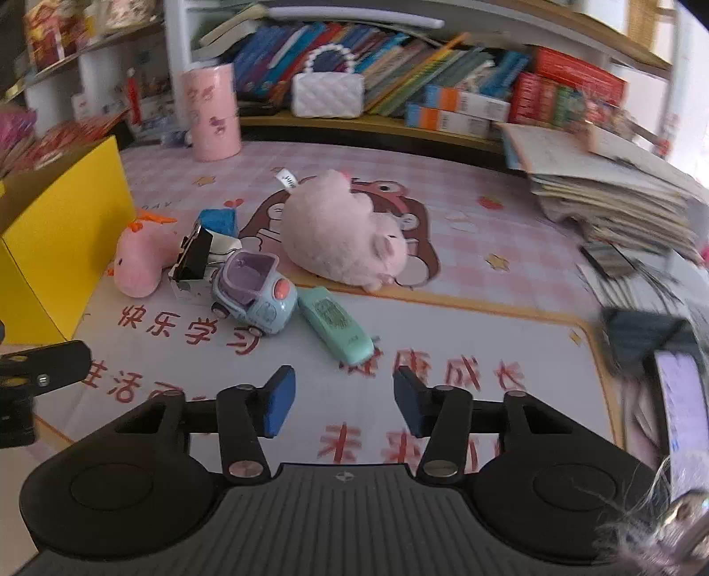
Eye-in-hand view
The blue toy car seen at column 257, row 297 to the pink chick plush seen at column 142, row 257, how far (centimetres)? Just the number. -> 12.9
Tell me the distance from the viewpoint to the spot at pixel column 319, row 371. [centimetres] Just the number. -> 22.0
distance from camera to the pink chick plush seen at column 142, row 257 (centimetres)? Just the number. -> 24.8
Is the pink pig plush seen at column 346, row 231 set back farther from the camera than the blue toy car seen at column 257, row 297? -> Yes
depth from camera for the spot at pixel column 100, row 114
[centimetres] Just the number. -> 64.5
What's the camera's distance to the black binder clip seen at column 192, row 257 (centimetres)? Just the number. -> 23.2
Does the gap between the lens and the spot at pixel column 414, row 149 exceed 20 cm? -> Yes
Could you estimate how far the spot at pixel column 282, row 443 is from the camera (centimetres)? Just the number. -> 18.1
